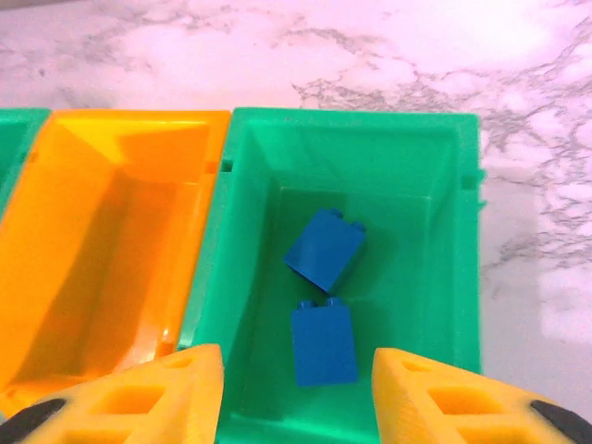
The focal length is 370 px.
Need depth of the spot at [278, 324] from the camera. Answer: Around 22.6 cm.
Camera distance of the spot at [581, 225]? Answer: 21.3 cm, roughly.
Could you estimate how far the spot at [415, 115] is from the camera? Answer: That's 17.1 cm.
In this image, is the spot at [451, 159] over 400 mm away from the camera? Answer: no
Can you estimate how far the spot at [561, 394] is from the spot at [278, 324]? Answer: ~15.7 cm
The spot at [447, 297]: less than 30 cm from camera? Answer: yes
